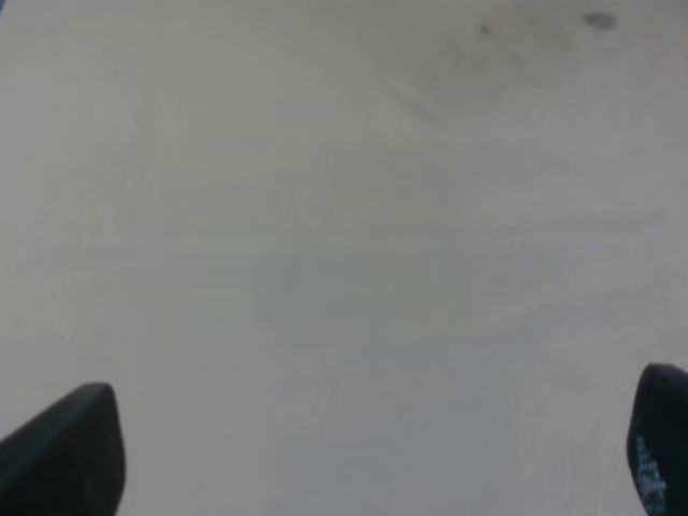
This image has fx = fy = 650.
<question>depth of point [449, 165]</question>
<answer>48 centimetres</answer>
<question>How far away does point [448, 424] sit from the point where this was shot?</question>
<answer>41 centimetres</answer>
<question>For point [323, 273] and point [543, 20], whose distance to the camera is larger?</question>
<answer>point [543, 20]</answer>
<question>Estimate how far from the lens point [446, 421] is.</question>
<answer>41 centimetres</answer>
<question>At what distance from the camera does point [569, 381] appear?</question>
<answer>42 centimetres</answer>
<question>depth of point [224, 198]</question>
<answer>47 centimetres</answer>
